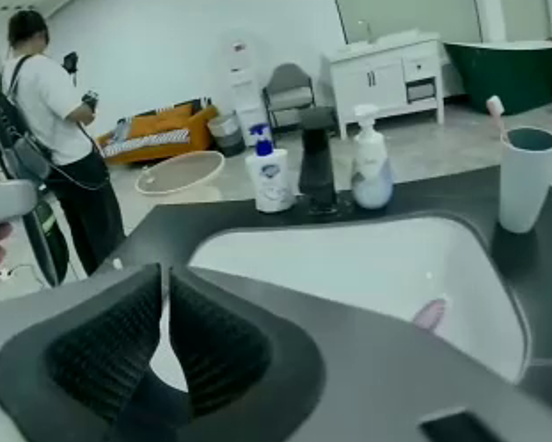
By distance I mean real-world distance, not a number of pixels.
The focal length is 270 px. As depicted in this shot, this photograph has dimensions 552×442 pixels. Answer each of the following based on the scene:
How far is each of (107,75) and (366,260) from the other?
4.067 meters

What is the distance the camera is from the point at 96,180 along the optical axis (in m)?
0.947

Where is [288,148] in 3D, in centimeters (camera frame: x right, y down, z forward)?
(15.0, -73.6, 282.3)

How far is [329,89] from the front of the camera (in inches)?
113.55

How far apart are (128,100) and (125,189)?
1530mm

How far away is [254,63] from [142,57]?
5.057 feet

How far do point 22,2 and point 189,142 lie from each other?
11.201 feet

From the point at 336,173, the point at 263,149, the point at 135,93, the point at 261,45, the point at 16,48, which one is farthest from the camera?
the point at 135,93

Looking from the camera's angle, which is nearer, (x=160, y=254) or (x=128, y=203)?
(x=160, y=254)

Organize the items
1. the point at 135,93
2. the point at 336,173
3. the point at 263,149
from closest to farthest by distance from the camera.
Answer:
the point at 263,149, the point at 336,173, the point at 135,93

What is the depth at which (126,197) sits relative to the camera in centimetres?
247.5

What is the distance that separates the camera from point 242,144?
301.2 cm

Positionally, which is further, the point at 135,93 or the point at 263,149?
the point at 135,93

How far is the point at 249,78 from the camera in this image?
2.597 metres

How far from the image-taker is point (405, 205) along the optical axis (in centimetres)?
48.8

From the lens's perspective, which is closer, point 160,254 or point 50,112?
point 160,254

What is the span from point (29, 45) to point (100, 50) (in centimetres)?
302.0

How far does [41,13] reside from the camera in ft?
7.109

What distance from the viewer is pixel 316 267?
1.613ft

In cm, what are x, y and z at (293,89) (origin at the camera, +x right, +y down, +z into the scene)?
(26.2, -137.4, 277.0)

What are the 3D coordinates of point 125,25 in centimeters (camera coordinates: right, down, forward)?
(-183.2, -253.8, 248.7)

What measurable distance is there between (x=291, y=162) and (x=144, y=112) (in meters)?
2.279

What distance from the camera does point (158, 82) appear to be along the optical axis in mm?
2972
